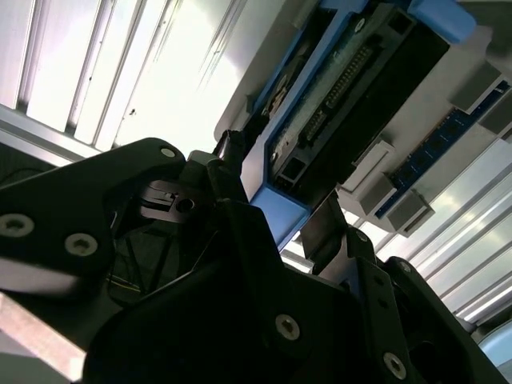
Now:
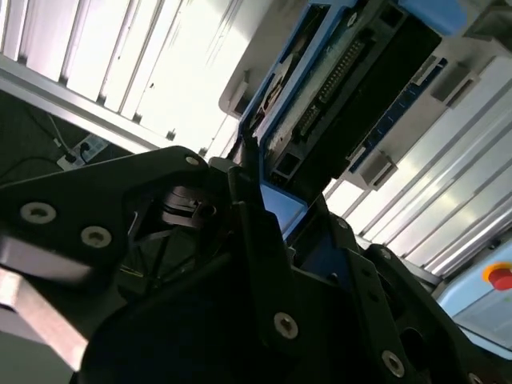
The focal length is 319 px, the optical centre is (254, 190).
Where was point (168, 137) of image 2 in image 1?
hidden
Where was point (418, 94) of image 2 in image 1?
[468, 125]
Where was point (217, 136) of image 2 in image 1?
hidden
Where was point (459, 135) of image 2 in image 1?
[509, 169]
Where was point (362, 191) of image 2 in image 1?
[387, 233]
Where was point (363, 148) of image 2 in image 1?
[393, 188]
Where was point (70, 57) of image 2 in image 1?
[29, 78]
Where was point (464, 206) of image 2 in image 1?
[510, 247]
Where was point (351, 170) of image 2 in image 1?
[378, 215]
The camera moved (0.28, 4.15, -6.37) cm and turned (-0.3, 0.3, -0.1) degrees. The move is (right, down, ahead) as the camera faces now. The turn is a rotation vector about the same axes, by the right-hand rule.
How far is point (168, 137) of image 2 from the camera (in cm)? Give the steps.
Same point in image 1: hidden, so can't triangulate
Depth ≈ 35.7 cm
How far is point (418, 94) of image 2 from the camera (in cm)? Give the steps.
Same point in image 1: (468, 125)
Lens distortion: small
With the camera's turn undone = (468, 125) rotated by (0.3, -0.3, 0.1) degrees = (466, 124)
Disparity in x = 466 − 418 = 48 px
Pixels from centre = 466 − 254 = 212 px
Depth = (focal length × move right − pixels from centre × move ahead) / disparity = (319 × 0.28 − 212 × (-6.37)) / 48 = (89.32 − (-1350.44)) / 48 = 1439.76 / 48 = 30.0 cm
